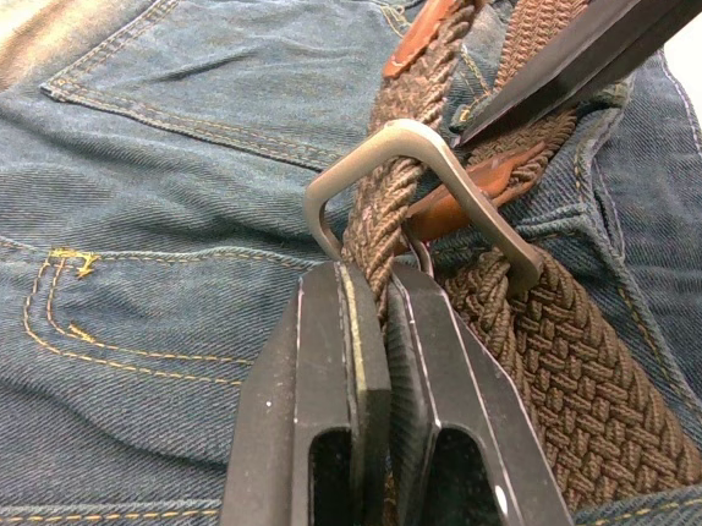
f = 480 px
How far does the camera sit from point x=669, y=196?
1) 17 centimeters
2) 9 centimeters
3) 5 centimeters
1) 17 centimeters
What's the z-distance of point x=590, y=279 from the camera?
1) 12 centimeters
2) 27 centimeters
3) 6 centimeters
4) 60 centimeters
1) 12 centimeters
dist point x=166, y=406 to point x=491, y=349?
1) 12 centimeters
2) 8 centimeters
2) 8 centimeters
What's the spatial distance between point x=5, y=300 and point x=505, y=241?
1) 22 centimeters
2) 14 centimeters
2) 14 centimeters
